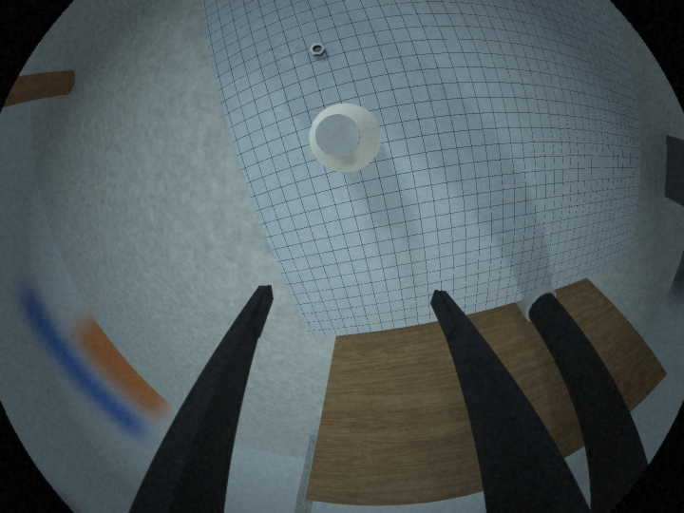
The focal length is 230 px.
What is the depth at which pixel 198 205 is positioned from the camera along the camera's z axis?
1017 mm

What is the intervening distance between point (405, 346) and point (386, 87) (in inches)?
22.93

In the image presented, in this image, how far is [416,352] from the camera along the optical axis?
21.39 inches

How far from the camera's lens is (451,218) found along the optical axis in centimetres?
32.5

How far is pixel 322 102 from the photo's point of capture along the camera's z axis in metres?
0.269

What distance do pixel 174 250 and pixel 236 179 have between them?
2.240 feet

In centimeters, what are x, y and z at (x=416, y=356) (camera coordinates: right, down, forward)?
(19.1, 25.7, 53.3)

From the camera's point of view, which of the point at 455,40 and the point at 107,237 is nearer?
the point at 455,40

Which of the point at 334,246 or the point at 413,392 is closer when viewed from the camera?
the point at 334,246

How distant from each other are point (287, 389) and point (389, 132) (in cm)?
201.1

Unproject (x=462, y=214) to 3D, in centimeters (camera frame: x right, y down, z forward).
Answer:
(18.6, -6.5, 32.0)

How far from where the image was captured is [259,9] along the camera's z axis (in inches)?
7.57

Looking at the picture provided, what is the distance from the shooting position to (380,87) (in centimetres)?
25.1

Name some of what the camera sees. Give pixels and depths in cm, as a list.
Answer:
- bottle (345, 138): 14.1 cm
- nut (316, 46): 22.2 cm

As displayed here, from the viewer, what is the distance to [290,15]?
0.657 feet

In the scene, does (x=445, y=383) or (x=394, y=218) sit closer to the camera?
(x=394, y=218)

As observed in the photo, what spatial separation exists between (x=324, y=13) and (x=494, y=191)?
37.3 cm

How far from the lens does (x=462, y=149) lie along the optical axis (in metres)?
0.275
